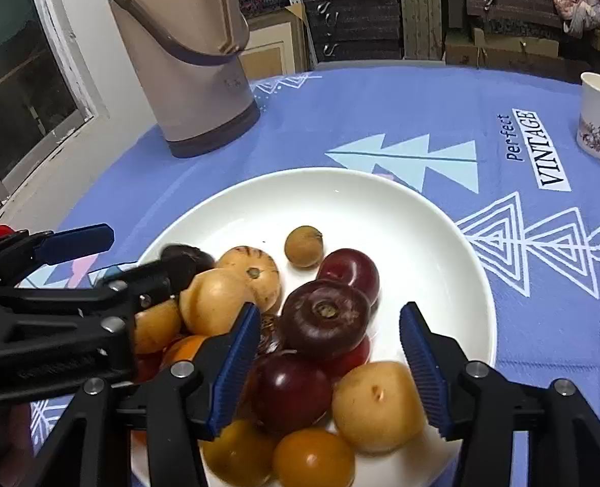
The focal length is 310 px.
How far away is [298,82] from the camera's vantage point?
49.3 centimetres

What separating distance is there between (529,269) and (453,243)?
72 mm

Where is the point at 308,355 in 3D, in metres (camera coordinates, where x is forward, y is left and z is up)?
(0.137, -0.003, -0.051)

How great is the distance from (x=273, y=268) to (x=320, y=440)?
0.117 meters

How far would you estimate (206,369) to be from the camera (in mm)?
84

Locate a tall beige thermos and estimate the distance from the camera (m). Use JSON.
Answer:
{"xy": [186, 45], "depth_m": 0.307}

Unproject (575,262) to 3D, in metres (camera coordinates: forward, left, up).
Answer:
(0.164, -0.203, -0.017)

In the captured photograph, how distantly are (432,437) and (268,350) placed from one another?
0.095 metres

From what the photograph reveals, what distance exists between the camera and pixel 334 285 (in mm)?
151

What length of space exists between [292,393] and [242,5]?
1.580 metres

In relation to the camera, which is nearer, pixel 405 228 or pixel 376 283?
pixel 376 283

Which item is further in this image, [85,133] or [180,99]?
[85,133]

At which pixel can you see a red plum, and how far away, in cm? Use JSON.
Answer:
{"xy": [291, 390], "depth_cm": 12.5}

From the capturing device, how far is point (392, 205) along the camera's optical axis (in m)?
0.214

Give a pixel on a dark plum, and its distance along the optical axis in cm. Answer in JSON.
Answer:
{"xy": [326, 319], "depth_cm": 13.9}

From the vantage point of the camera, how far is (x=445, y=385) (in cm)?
7.1

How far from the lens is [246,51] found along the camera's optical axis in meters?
1.181

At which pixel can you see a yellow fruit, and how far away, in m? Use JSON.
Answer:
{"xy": [377, 406], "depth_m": 0.116}

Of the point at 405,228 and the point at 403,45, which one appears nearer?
the point at 405,228

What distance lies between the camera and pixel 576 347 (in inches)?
5.10

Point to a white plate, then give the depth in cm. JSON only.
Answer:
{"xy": [385, 213], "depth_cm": 21.8}

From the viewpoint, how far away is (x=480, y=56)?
87.2 centimetres
